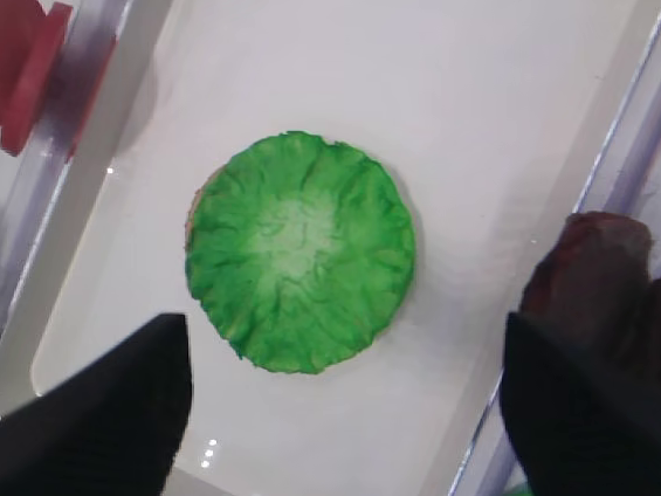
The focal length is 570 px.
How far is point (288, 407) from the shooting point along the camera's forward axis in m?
0.319

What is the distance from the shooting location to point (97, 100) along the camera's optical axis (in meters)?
0.309

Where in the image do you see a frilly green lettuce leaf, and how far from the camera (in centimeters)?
[302, 250], 29.4 centimeters

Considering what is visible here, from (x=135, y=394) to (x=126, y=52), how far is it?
0.865 feet

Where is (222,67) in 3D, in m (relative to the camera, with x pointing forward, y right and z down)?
(0.315, -0.059, -0.100)

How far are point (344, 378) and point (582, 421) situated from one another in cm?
23.2

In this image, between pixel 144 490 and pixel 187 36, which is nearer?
pixel 144 490

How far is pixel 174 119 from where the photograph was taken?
12.65 inches

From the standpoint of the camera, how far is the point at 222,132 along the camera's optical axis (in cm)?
31.6

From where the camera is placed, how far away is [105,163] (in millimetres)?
327

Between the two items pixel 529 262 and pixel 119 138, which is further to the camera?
pixel 119 138

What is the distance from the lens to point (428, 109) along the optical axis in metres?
0.297

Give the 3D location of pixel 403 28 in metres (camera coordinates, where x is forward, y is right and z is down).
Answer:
(0.297, 0.038, -0.115)

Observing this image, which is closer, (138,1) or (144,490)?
(144,490)

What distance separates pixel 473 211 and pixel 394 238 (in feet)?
0.147

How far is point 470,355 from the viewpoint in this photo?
301mm

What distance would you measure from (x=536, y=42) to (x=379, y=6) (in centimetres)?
8.3

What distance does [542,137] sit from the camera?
289 mm
